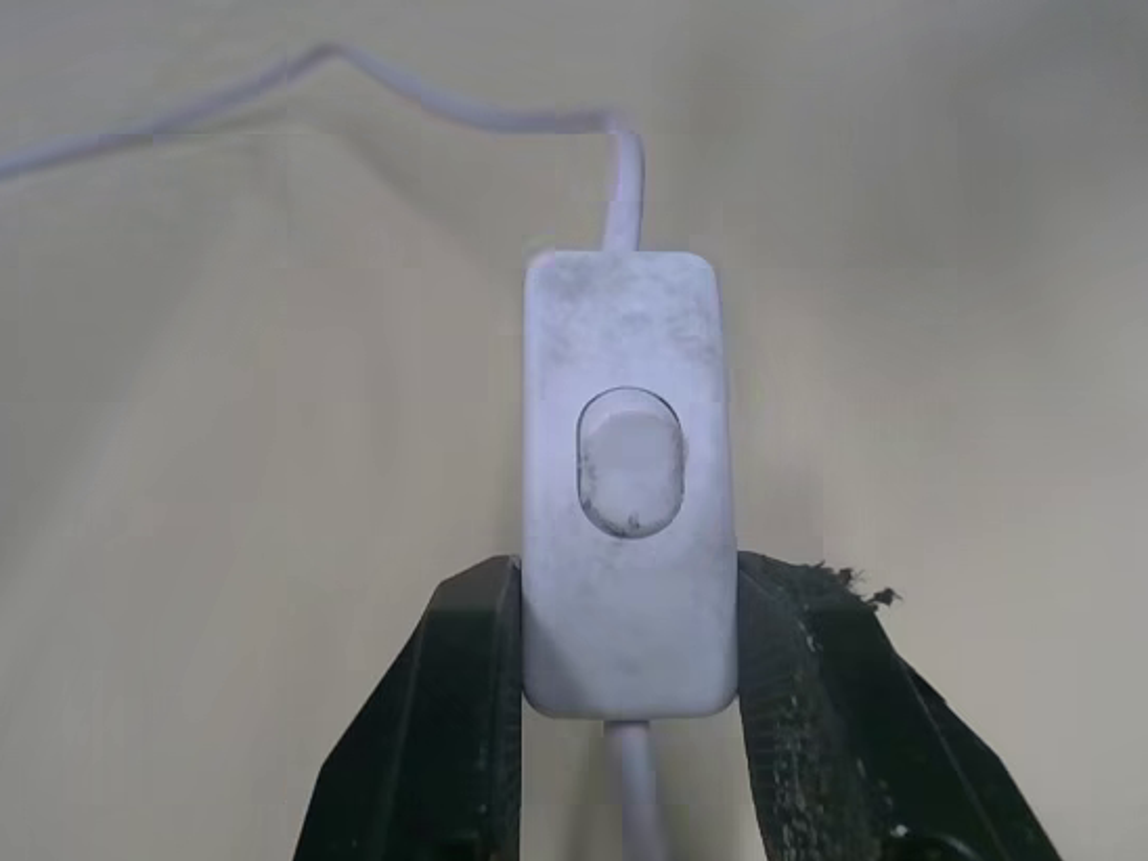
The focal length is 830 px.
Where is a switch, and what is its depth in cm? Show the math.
Pixel: (627, 526)
Endpoints: (629, 252), (629, 719)
Size in pixels = 719 - 252 = 467 px
True size ≈ 5.6 cm
Depth = focal length * true size / size in pixels = 830 * 5.6 / 467 = 10.0 cm
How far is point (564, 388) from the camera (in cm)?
9.8
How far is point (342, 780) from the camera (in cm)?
6.8
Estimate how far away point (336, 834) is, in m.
0.064
